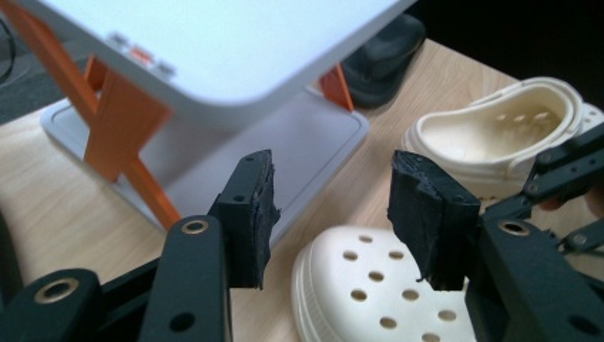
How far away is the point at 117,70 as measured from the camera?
0.411 ft

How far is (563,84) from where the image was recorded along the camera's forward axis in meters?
0.300

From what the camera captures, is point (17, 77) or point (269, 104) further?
point (17, 77)

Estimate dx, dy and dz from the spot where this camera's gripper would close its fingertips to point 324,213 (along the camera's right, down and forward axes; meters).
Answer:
(0.011, 0.032, 0.177)

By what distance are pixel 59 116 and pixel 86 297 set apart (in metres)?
0.331

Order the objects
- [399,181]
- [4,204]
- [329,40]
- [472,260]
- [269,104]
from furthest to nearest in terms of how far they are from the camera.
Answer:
[4,204] > [329,40] > [269,104] > [399,181] > [472,260]

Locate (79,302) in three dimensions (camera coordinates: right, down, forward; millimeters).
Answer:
(-38, 22, 52)

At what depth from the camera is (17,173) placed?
26.8 centimetres

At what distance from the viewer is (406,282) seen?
0.188m

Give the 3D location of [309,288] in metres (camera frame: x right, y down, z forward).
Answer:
(0.005, 0.076, 0.201)

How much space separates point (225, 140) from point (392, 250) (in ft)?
0.641

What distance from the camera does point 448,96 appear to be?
44.8 centimetres

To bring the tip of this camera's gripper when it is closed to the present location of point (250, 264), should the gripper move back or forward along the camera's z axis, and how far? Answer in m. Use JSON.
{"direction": "back", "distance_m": 0.034}

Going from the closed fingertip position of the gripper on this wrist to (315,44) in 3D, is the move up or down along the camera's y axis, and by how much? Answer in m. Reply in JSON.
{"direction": "up", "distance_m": 0.067}

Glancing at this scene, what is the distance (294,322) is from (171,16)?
0.686 ft

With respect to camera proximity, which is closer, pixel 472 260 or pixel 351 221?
pixel 472 260

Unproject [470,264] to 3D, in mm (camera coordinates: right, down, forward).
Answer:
(41, 23, 75)

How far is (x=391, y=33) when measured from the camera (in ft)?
1.378

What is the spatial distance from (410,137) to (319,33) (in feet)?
0.618

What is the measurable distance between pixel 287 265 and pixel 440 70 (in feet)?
1.344

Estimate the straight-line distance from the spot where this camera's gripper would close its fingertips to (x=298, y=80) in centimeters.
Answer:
5.3

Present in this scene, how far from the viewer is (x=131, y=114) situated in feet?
0.494

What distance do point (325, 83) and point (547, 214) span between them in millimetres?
284

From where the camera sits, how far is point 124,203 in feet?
0.871

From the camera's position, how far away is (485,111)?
0.332 m

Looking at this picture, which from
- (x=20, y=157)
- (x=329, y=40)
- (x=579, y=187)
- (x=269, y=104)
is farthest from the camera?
(x=20, y=157)

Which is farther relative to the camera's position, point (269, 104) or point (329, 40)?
point (329, 40)
